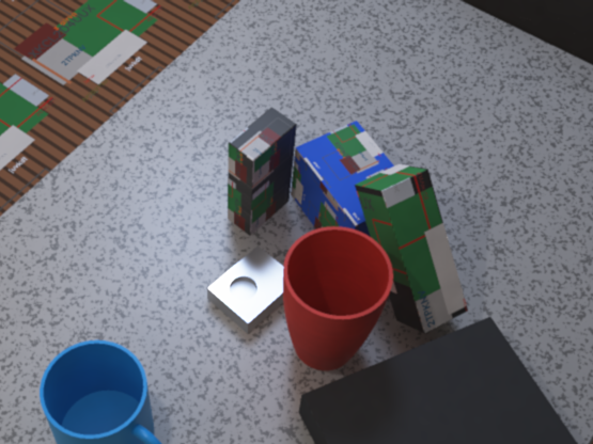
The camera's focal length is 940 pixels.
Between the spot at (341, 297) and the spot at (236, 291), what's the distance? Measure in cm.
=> 10.3
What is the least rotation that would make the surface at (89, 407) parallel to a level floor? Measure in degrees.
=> 0
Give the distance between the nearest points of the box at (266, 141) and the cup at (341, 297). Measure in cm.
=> 9.6
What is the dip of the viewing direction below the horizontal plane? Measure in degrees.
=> 55
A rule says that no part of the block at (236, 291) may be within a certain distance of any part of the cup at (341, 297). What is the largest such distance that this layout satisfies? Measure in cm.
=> 2.5
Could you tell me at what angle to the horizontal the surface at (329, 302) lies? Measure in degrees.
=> 79
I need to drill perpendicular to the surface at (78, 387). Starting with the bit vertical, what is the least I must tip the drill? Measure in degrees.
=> 90
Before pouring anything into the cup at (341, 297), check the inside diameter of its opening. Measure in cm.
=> 8.5
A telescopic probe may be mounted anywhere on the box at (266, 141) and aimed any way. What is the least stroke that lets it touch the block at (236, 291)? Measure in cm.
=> 2.5
